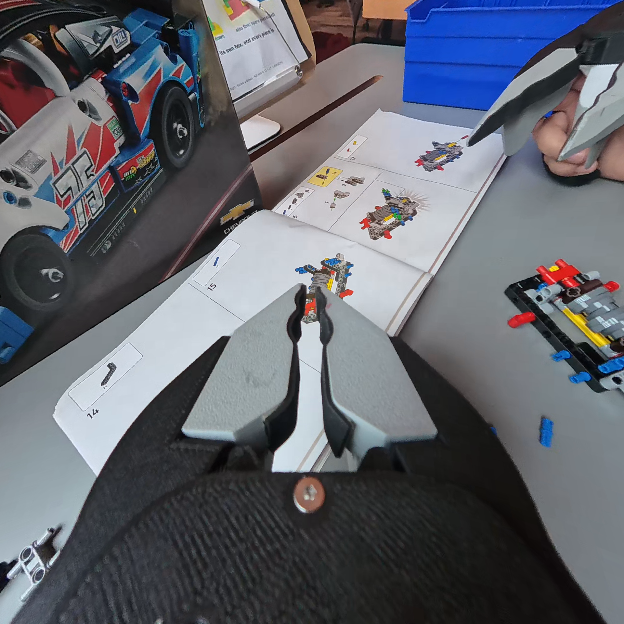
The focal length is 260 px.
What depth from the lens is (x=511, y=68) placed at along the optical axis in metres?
0.33

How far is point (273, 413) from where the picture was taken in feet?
0.23

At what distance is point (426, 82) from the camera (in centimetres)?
38.7

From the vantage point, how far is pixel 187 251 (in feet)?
0.87

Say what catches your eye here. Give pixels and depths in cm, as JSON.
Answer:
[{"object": "part-built lego assembly", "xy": [574, 320], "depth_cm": 19.0}, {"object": "white connector", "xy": [33, 560], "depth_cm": 14.8}, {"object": "open instruction booklet", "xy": [388, 202], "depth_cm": 28.6}, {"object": "blue bin", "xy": [473, 50], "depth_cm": 33.5}]

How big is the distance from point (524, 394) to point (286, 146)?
409 mm

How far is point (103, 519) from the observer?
0.163 ft

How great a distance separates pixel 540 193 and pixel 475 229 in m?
0.09

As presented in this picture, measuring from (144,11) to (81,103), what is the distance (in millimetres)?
67

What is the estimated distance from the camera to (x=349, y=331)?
3.86 inches

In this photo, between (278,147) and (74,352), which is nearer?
(74,352)

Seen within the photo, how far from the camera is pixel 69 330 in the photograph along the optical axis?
0.23 m

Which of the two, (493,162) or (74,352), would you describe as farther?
(493,162)

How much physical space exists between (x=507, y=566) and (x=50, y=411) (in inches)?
11.34

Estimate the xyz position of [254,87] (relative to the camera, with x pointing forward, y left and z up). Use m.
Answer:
(0.319, 0.069, 0.273)

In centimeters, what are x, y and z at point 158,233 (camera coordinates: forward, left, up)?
(23.8, 13.9, 7.1)

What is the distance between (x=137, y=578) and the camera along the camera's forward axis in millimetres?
40

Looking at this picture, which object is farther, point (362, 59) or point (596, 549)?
point (362, 59)
